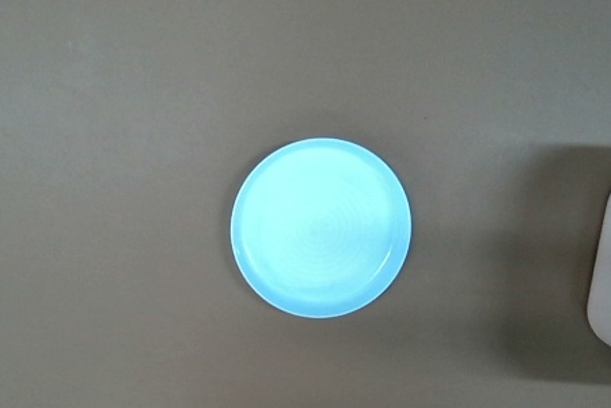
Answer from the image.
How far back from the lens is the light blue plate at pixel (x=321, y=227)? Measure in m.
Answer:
0.556m
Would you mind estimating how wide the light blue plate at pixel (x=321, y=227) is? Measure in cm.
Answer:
18.7cm
